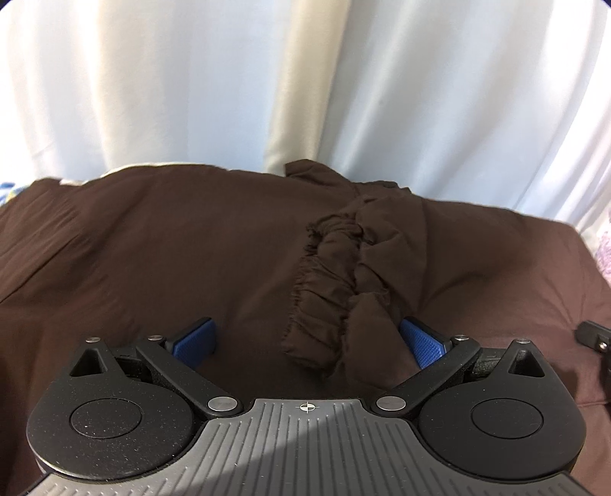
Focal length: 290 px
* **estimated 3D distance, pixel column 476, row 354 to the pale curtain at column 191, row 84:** 0.313 m.
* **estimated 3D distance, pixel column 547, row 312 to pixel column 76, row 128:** 0.520 m.
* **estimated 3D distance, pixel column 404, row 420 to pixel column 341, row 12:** 0.306 m.
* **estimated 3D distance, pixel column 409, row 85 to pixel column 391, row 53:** 0.042 m.
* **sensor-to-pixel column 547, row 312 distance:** 0.158 m.
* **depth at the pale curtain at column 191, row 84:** 0.240 m.
